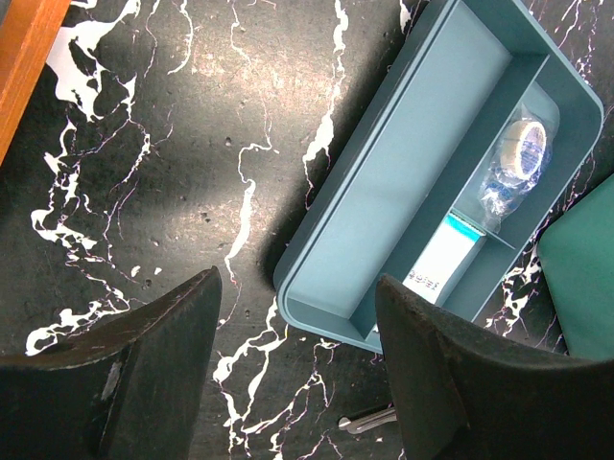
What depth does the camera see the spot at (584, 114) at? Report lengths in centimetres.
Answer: 25 cm
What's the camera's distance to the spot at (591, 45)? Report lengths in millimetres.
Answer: 256 mm
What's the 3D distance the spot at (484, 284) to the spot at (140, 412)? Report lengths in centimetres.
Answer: 26 cm
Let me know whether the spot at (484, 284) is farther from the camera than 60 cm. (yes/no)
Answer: No
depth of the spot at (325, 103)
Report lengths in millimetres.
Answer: 209 mm
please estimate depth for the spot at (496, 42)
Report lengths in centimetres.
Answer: 23 cm
